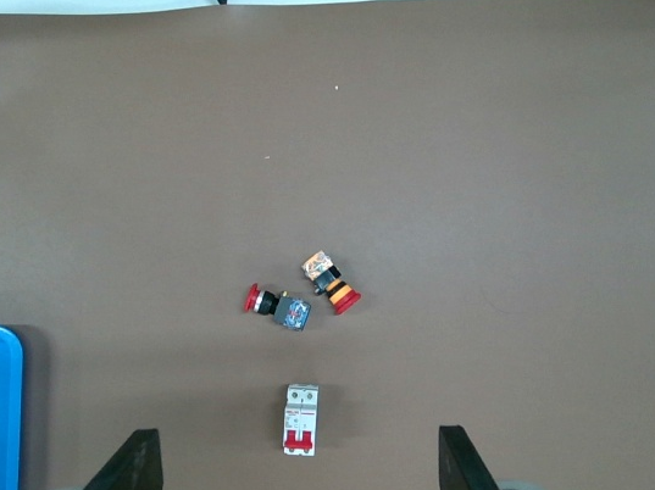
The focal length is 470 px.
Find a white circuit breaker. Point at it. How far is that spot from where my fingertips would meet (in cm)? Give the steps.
Where the fingertips would meet: at (299, 435), depth ~ 16.4 cm
White circuit breaker: at (299, 438), depth ~ 52.7 cm
Ahead = object depth - fingertip depth = 52.7 - 16.4 = 36.3 cm
Right of the fingertips ~ -2.4 cm
Down from the fingertips ~ 13.5 cm
Straight-line distance = sqrt(ahead**2 + right**2 + down**2) = sqrt(36.3**2 + (-2.4)**2 + 13.5**2) = 38.8 cm
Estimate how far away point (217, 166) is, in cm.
60.7
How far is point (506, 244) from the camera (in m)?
0.60
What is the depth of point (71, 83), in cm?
61.2
